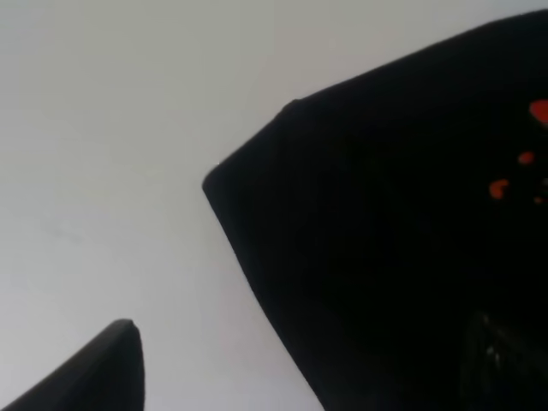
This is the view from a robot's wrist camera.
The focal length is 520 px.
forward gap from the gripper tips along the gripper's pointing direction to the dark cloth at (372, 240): 0.080 m
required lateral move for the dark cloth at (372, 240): right
